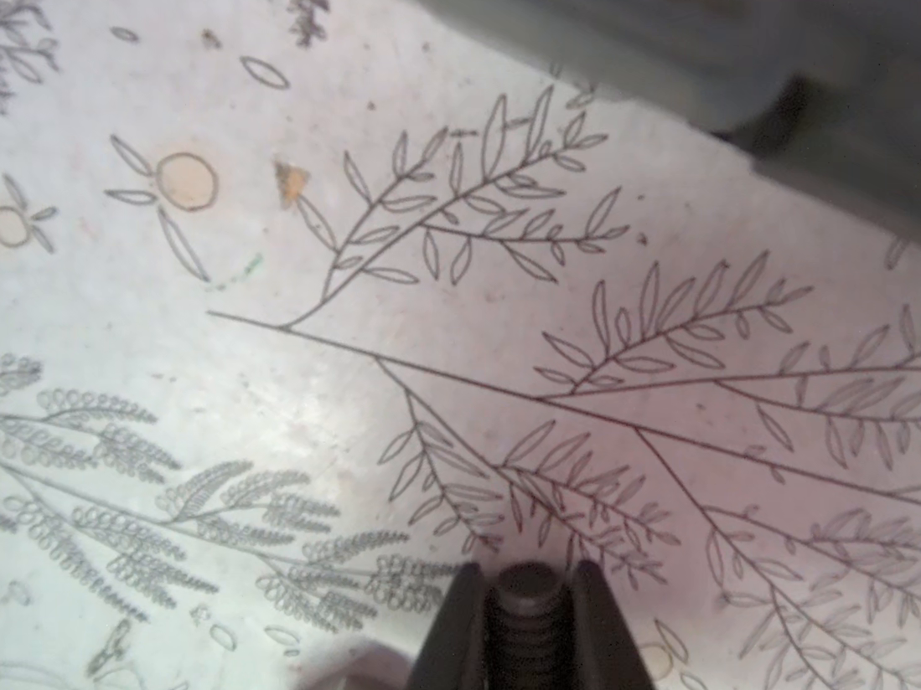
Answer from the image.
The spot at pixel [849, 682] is 0.0 cm above the table.
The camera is 8.5 cm above the table.
